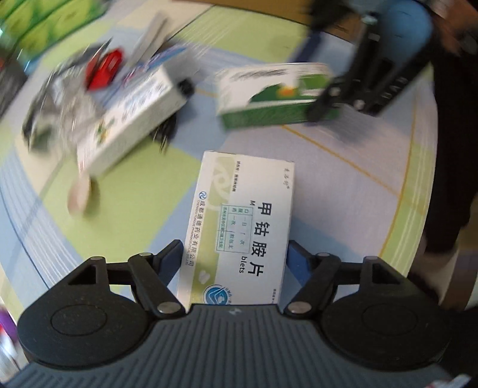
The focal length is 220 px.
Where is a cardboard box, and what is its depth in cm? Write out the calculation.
Pixel: (236, 240)
Opposite edges: (187, 228), (287, 241)
Size in the image = sqrt((287 - 187)^2 + (241 - 228)^2) = 101 px
Physical size ≈ 6.3 cm
Depth = focal length * physical size / size in the image = 220 * 6.3 / 101 = 13.7 cm
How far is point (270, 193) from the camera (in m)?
0.14
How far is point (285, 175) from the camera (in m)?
0.14
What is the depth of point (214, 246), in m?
0.13
